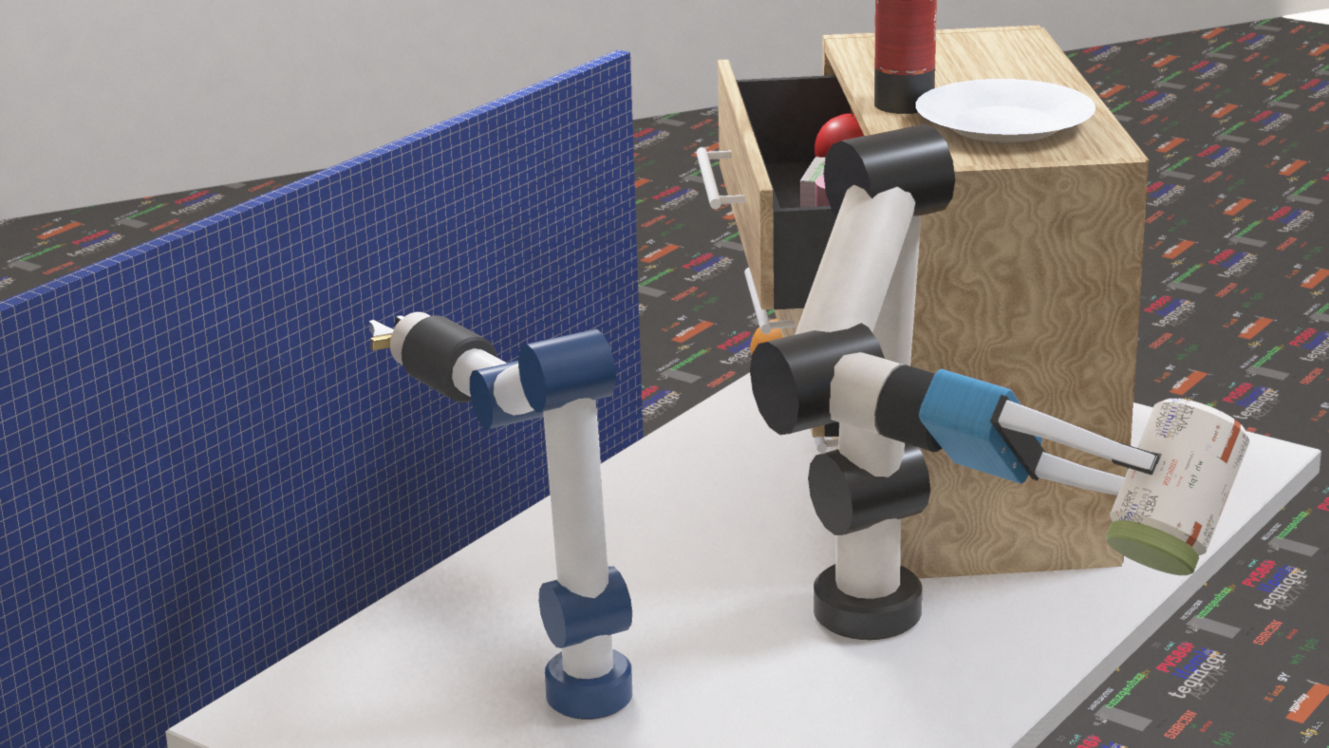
[request] The jar located at column 1178, row 487: more than 3 metres from the lens or not?
[reply] Nope
[request] The plate located at column 1005, row 109: more than 2.9 metres from the lens or not?
[reply] Nope
[request] The point at column 828, row 236: more than 5 metres from the lens or not?
[reply] Nope
[request] The point at column 1152, row 373: more than 2 metres from the lens or not?
[reply] Yep
